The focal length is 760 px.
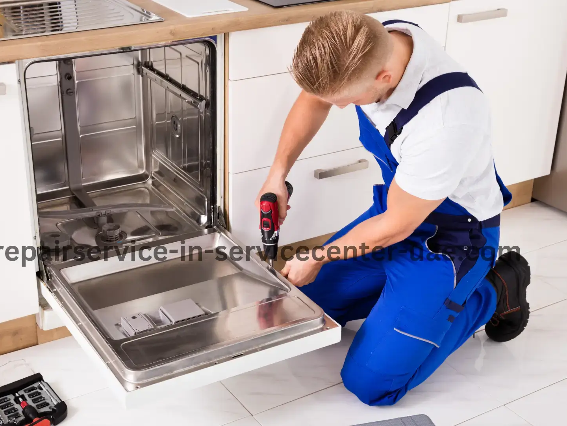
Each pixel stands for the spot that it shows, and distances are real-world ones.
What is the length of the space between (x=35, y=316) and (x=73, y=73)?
0.69m

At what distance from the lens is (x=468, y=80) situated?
1592 mm

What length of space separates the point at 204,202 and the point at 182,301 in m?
0.46

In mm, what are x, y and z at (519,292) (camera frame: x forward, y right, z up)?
(1978, 612, -205)

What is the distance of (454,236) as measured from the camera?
1772 millimetres

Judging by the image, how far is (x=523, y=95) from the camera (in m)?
2.48

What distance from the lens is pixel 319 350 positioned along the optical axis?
79.2 inches

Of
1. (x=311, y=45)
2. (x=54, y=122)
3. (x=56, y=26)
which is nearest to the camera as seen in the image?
(x=311, y=45)

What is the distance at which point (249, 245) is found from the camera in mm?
2076

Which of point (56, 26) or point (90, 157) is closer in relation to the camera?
point (56, 26)

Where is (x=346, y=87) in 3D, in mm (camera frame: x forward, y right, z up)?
(1413, 117, 234)

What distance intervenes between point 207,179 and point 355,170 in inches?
16.9

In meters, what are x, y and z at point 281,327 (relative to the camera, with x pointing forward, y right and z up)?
(1.54, 0.00, -0.23)

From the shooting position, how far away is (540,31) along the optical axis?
2403mm

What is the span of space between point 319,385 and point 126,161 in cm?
96

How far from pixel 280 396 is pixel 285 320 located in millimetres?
327

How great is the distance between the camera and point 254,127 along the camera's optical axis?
193cm

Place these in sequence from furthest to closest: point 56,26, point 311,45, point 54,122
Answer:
1. point 54,122
2. point 56,26
3. point 311,45

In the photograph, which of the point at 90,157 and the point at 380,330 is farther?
the point at 90,157

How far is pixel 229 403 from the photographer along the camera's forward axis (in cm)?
178

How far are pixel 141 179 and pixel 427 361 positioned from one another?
1057 mm

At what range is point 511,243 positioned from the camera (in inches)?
100

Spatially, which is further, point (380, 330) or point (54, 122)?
point (54, 122)
